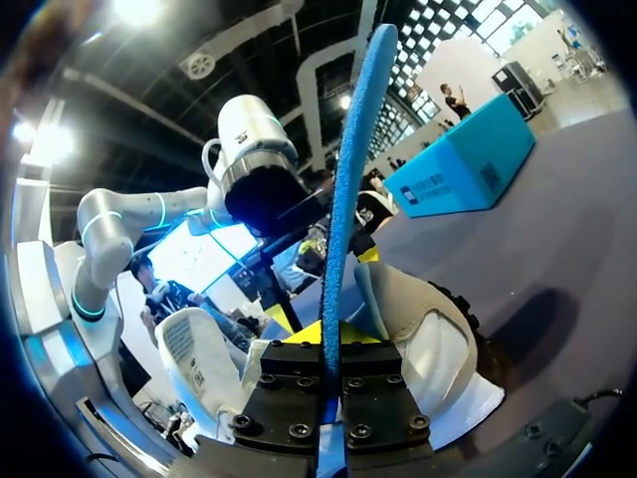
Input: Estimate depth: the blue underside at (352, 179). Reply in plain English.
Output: Relative to the camera, the blue underside at (352, 179) sits at a depth of 2.7 inches.
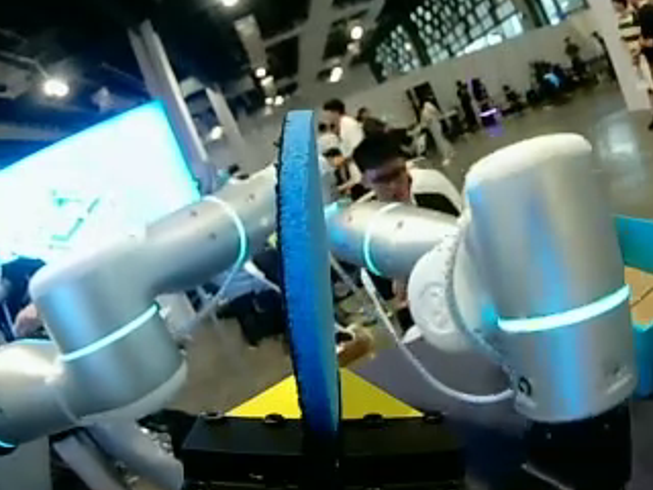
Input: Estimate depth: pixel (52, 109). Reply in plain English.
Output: Relative to the camera, pixel (52, 109) sits at a depth of 201.4 inches.
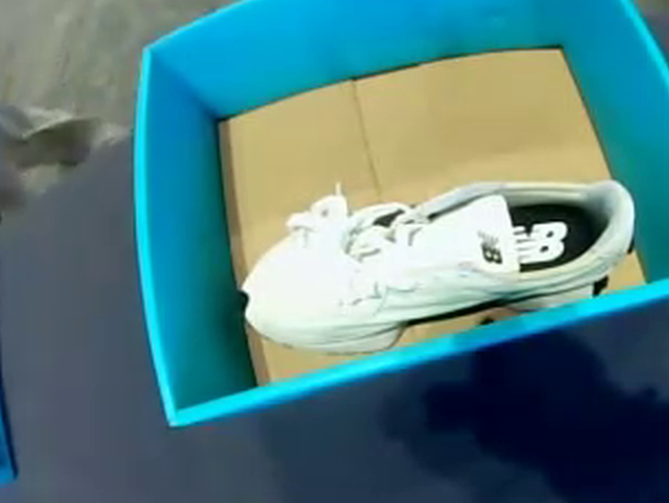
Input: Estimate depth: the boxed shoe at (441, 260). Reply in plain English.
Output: Relative to the camera, the boxed shoe at (441, 260) sits at a depth of 10.9 inches.
